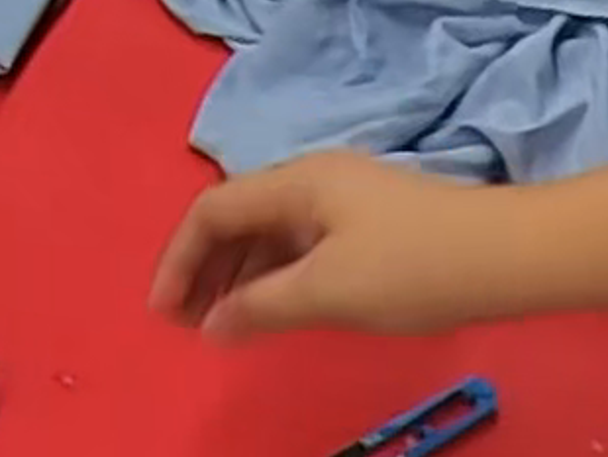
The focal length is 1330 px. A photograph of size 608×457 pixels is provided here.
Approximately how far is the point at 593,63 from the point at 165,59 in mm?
242

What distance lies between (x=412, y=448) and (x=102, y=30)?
32.5cm

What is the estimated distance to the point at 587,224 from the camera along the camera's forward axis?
47.4 cm

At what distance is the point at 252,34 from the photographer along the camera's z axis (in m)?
0.817

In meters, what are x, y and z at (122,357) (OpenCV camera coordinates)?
(-0.089, 0.064, 0.653)

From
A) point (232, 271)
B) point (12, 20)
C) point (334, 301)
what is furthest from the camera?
point (12, 20)

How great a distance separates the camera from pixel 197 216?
0.524 metres

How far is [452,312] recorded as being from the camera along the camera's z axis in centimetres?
49.4

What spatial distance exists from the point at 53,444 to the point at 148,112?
21.0cm

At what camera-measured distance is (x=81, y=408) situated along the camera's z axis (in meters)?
0.631

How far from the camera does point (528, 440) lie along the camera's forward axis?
0.640 meters

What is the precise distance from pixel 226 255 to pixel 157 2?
0.311 metres

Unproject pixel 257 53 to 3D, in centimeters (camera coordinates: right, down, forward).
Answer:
(-2.7, -10.2, 77.7)

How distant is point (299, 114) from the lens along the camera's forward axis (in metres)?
0.719

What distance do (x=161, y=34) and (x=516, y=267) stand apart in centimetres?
38.1

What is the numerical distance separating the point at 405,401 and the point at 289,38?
0.230 m

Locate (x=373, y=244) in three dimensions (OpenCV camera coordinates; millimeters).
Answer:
(25, 5, 487)

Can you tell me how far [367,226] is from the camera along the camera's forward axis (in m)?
0.489

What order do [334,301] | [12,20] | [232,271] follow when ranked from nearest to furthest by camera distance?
[334,301] → [232,271] → [12,20]

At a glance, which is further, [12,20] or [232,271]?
[12,20]

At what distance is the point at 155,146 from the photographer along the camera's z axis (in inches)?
28.65
